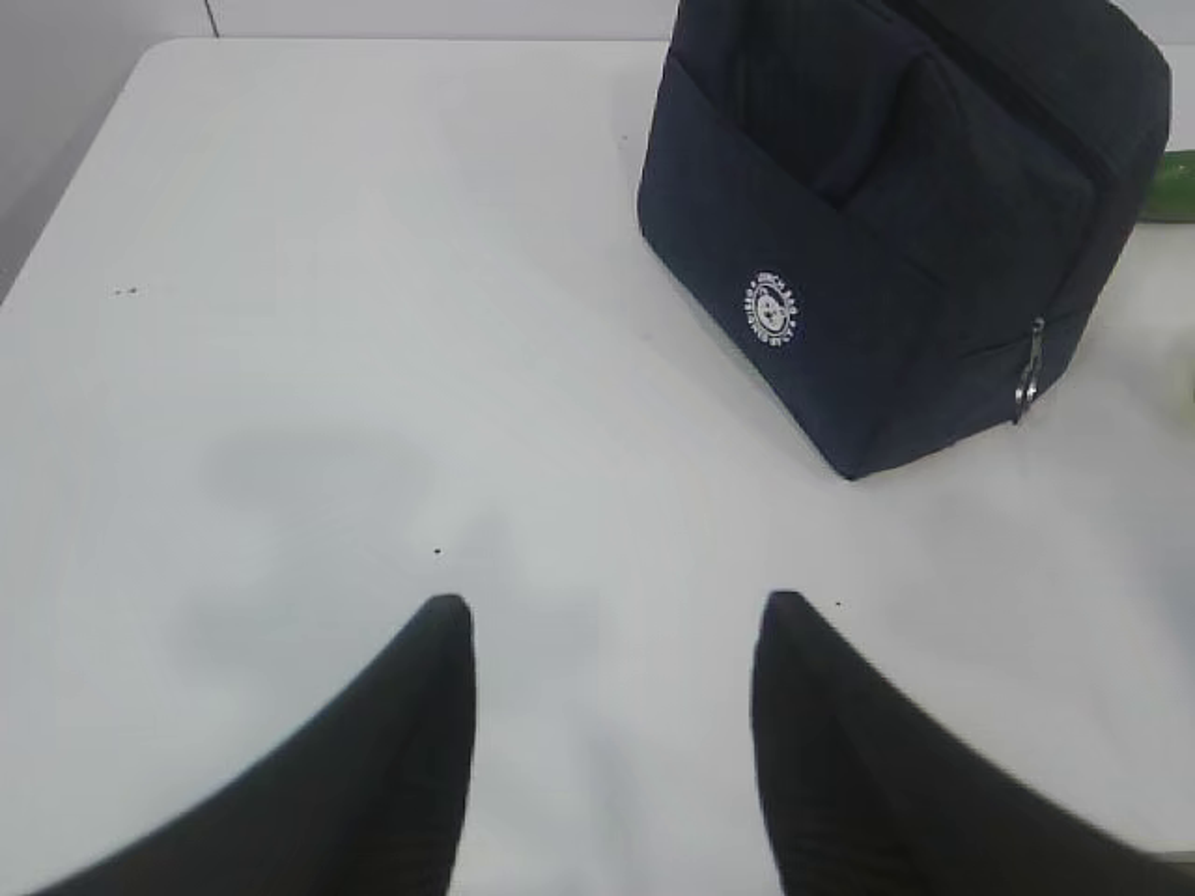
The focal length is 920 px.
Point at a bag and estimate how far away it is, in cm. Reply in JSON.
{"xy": [893, 187], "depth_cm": 35.4}
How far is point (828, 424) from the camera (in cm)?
42.5
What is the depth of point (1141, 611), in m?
0.398
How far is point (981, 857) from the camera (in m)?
0.065
